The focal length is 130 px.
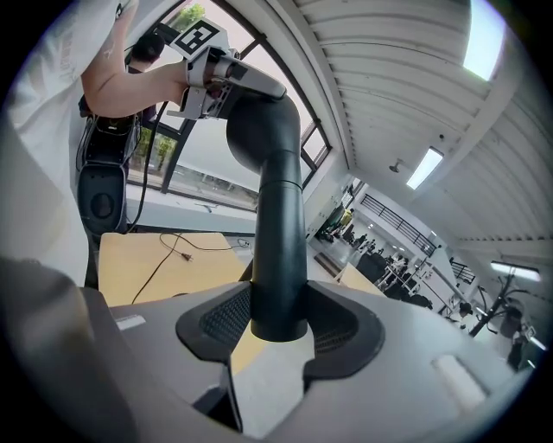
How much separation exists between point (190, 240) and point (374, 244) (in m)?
5.558

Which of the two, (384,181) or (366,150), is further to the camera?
(384,181)

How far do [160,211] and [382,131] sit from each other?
3294 millimetres

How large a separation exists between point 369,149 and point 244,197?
2766mm

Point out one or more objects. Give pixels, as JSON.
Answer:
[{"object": "black tube", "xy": [282, 242]}]

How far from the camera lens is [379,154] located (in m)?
2.132

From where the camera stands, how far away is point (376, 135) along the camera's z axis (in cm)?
173.7

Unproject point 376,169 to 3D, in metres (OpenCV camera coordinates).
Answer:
(2.457, -1.264, 2.729)

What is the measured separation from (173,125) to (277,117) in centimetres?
158.4

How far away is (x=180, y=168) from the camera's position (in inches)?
51.20

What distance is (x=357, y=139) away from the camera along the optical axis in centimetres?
225.4

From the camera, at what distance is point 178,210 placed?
1248 mm

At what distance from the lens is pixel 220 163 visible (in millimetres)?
1614

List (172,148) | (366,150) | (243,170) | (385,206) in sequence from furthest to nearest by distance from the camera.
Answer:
(385,206)
(366,150)
(243,170)
(172,148)

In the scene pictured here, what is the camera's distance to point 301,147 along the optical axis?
7.263ft

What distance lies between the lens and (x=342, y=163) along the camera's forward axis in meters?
3.045

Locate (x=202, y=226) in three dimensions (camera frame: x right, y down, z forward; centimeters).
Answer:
(-102.9, 9.7, 159.7)

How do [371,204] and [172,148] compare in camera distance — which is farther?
[371,204]
